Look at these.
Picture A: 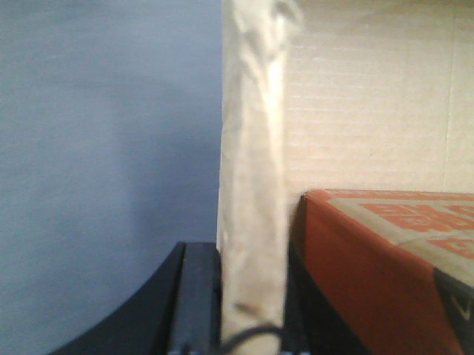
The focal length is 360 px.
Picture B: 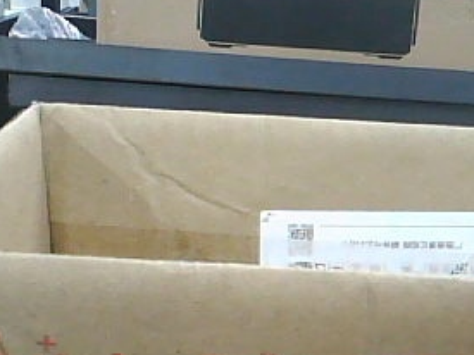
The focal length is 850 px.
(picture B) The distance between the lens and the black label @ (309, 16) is 1054 millimeters.
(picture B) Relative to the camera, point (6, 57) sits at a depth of 1039 millimeters.
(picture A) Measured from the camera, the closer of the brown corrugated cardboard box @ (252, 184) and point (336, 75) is the brown corrugated cardboard box @ (252, 184).
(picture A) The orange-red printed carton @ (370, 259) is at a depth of 134 millimeters.
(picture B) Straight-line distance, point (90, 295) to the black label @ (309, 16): 891 millimeters.
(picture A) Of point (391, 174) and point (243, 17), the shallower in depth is point (243, 17).
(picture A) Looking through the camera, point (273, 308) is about 74 millimeters away.
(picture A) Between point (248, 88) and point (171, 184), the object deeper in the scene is point (171, 184).
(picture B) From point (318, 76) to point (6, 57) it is 378 millimeters.
